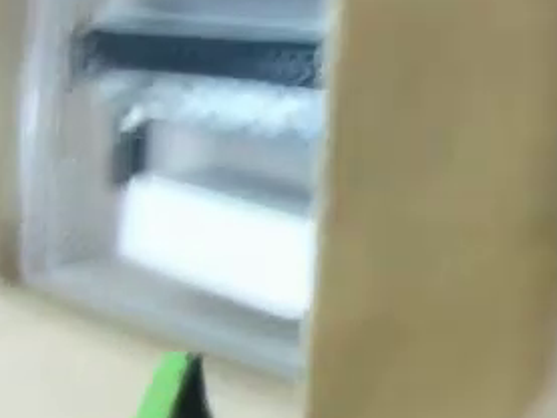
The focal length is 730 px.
Distance of the point at (61, 179) from the lens?
[A] 833 mm [B] 491 mm
Answer:
[B]
Is the point at (167, 390) less than 100 mm from the camera?
[A] No [B] Yes
Answer:
[A]
Between the point at (133, 368) and the point at (188, 412), which is at greater depth?
[A] the point at (188, 412) [B] the point at (133, 368)
Answer:
[B]
What is the distance between the camera and the point at (65, 63)?
[A] 483 mm [B] 278 mm [C] 839 mm
Answer:
[A]
